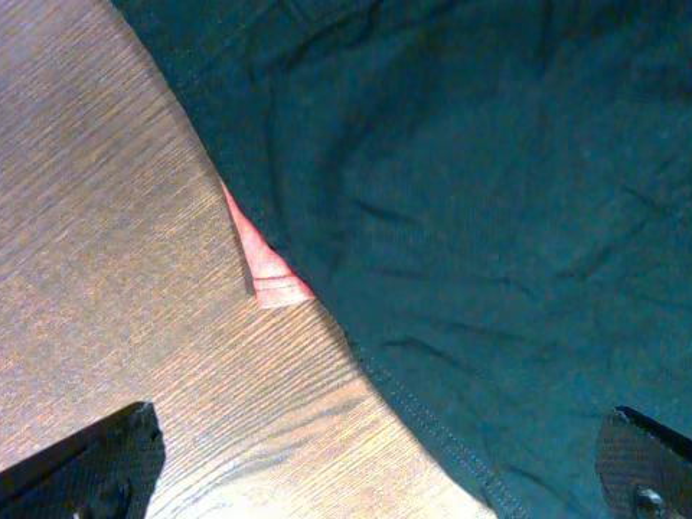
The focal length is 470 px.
Guess how far the surface at (265, 371) is from the lens. A rough figure will do.

27 cm.

how far away is the surface at (620, 85) from the surface at (265, 371)
A rough figure will do.

About 24 cm apart.

Distance from camera: which is greater, the surface at (178, 133) or the surface at (620, 85)?

Probably the surface at (178, 133).

Estimate the camera's range to the surface at (257, 428). A rough figure will do.

I'd estimate 27 cm.

